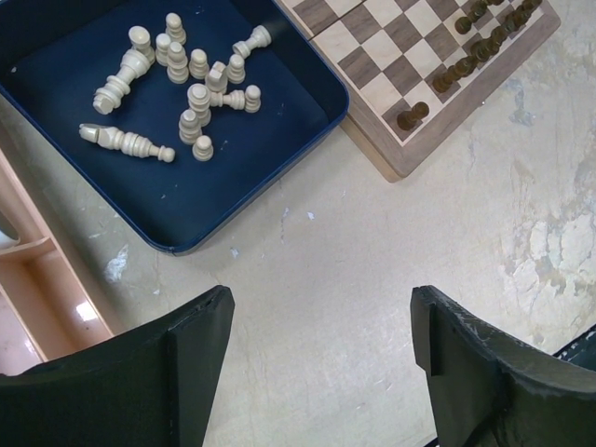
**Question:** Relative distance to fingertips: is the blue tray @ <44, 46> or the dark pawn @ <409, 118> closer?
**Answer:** The dark pawn.

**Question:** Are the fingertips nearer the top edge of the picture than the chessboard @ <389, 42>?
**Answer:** No.

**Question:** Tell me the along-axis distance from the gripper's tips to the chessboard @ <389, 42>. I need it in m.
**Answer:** Estimated 0.292 m.

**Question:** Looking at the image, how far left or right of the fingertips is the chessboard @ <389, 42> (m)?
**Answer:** Roughly 0.047 m right for the chessboard @ <389, 42>.

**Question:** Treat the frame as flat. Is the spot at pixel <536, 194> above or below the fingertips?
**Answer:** The spot at pixel <536, 194> appears above the fingertips in the frame.

